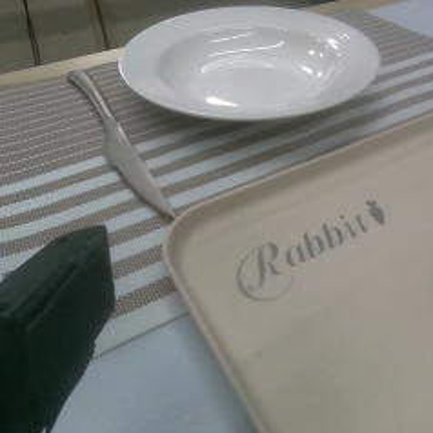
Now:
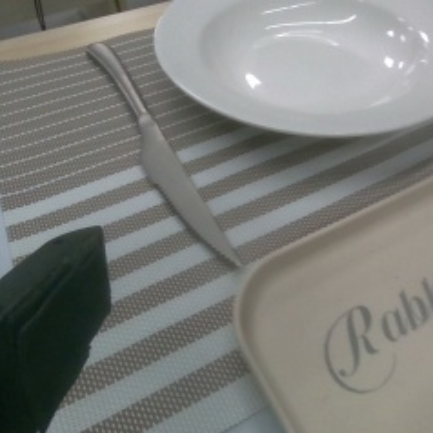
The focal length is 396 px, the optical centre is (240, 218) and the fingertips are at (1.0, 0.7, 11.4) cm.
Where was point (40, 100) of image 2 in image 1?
[26, 112]
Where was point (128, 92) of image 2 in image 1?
[98, 103]
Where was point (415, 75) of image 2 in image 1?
[330, 78]
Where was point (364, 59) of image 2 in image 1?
[292, 74]
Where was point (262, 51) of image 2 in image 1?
[209, 72]
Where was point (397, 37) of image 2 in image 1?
[317, 54]
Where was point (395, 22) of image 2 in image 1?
[315, 43]
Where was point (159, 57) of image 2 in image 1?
[121, 72]
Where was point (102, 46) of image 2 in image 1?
[80, 72]
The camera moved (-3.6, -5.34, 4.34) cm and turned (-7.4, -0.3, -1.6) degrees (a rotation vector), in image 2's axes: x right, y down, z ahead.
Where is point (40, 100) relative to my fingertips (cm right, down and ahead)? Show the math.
In image 1: (26, 112)
Lens distortion: small
Corrected for the turn = (26, 112) rotated by (7.4, 0.3, 1.6) degrees = (23, 49)
Parallax in y = 49 − 100 = -51 px
Pixels from centre = 49 − 218 = -169 px
Depth = (focal length × move down − pixels from centre × move ahead) / parallax = (396 × (-5.34) − (-169) × 4.34) / (-51) = (-2114.64 − (-733.46)) / (-51) = -1381.18 / (-51) = 27.1 cm
Right of the camera = (x − centre x) × depth / focal length = (40 − 240) × 27.1 / 396 = -13.7 cm
Down from the camera = (y − centre y) × depth / focal length = (100 − 218) × 27.1 / 396 = -8.1 cm
Offset = (right, down, depth) − fingertips = (-13.7, -8.1, 27.1) − (1.0, 0.7, 11.4) = (-14.7, -8.8, 15.7) cm
If I closed now, would that point be between the fingertips? no
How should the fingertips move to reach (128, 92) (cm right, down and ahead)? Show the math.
In image 1: (98, 103)
Lens distortion: small
Corrected for the turn = (98, 103) rotated by (7.4, 0.3, 1.6) degrees = (98, 41)
Parallax in y = 41 − 92 = -51 px
Pixels from centre = 41 − 218 = -177 px
Depth = (focal length × move down − pixels from centre × move ahead) / parallax = (396 × (-5.34) − (-177) × 4.34) / (-51) = (-2114.64 − (-768.18)) / (-51) = -1346.46 / (-51) = 26.4 cm
Right of the camera = (x − centre x) × depth / focal length = (128 − 240) × 26.4 / 396 = -7.5 cm
Down from the camera = (y − centre y) × depth / focal length = (92 − 218) × 26.4 / 396 = -8.4 cm
Offset = (right, down, depth) − fingertips = (-7.5, -8.4, 26.4) − (1.0, 0.7, 11.4) = (-8.5, -9.1, 15.0) cm
If I closed now, would that point be between the fingertips? no
